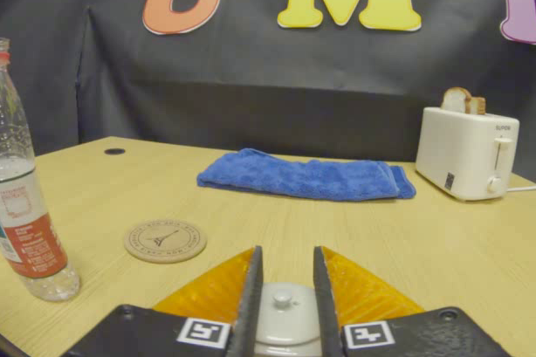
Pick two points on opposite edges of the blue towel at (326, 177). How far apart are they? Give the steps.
True span: about 37.0 cm
Edge pixels: (208, 167), (412, 185)
Span in pixels = sqrt((412 - 208)^2 + (185 - 167)^2) = 205 px
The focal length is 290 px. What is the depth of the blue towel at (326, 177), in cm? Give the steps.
Distance = focal length * true span / span in pixels = 290 * 37.0 / 205 = 52.3 cm
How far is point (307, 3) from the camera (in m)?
0.656
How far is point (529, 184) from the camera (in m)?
0.474
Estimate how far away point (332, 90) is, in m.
0.680
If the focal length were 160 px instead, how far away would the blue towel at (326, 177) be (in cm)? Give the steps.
Distance = focal length * true span / span in pixels = 160 * 37.0 / 205 = 28.9 cm
